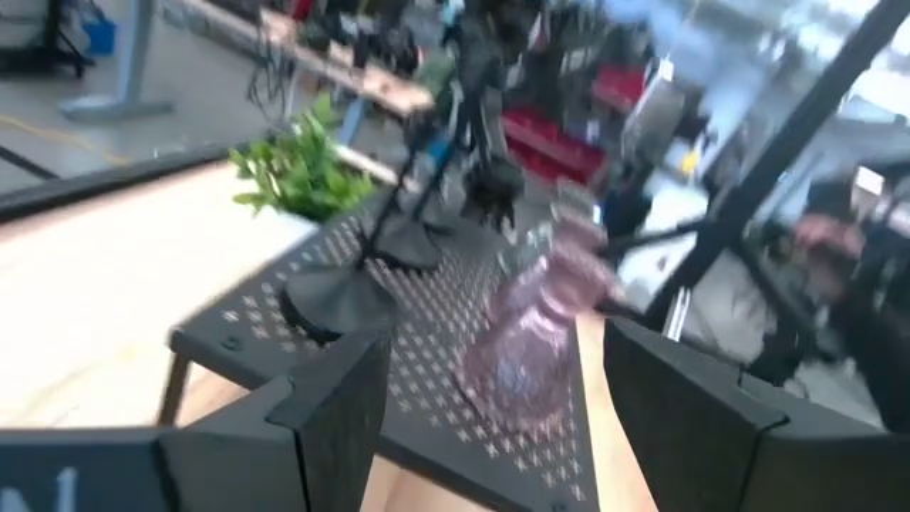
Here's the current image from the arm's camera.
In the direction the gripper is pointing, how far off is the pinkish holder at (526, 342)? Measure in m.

About 0.128 meters.

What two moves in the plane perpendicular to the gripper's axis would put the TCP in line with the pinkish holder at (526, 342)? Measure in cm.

Right by 2.7 centimeters, down by 7.4 centimeters.

